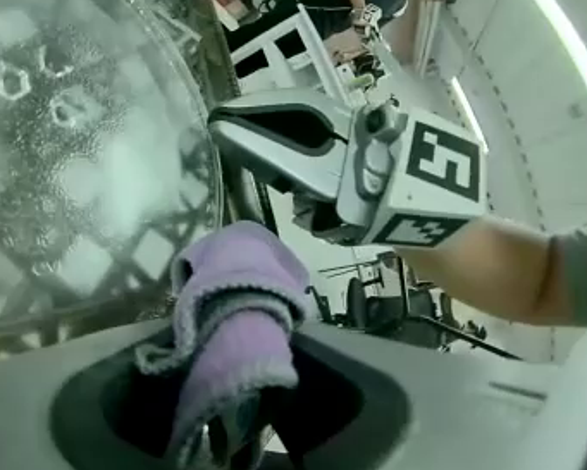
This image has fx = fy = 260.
Q: Checking: how far is the spot at 35,198 from my camera right now?
A: Somewhere near 2.8 in.
Q: Where in the image do you see the cloth, and how far from the camera (in inches)?
A: 236,303, 3.0 in
